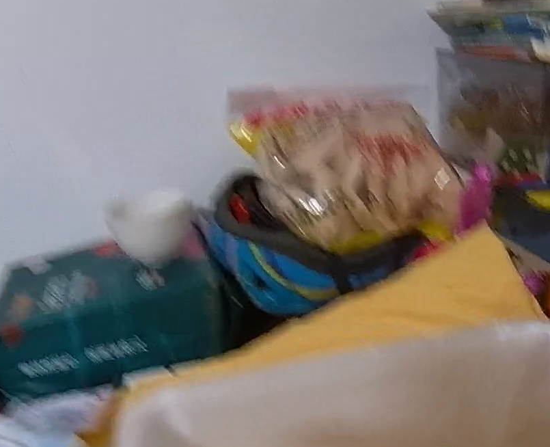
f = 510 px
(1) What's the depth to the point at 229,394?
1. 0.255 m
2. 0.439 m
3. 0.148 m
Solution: 1
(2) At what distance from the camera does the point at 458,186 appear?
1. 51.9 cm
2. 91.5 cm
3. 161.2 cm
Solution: 1
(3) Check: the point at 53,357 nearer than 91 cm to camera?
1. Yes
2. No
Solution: 1
